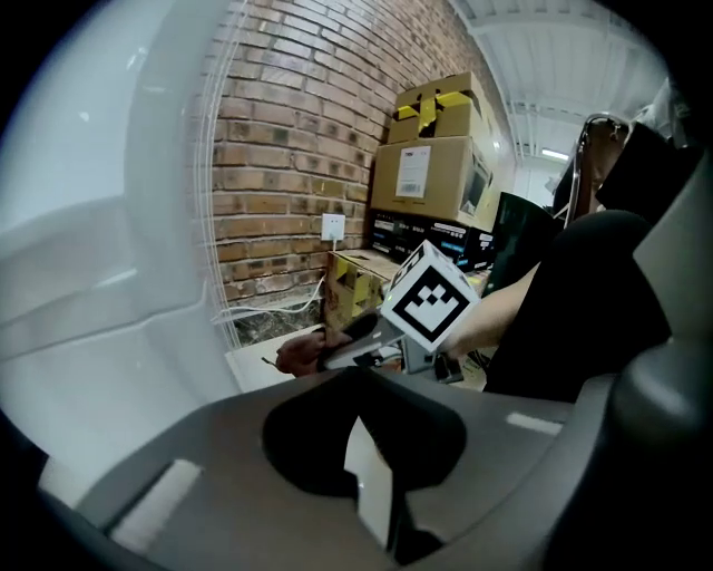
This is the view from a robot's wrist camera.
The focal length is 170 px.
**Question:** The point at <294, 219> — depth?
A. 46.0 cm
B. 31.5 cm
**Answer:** A

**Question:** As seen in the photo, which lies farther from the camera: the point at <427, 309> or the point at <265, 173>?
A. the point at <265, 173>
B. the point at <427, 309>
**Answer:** A

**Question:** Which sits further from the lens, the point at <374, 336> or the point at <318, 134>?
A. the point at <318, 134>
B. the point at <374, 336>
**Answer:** A

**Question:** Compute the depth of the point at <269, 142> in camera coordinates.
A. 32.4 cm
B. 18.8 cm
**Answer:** A

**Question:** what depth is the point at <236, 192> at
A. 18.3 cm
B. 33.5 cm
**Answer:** B

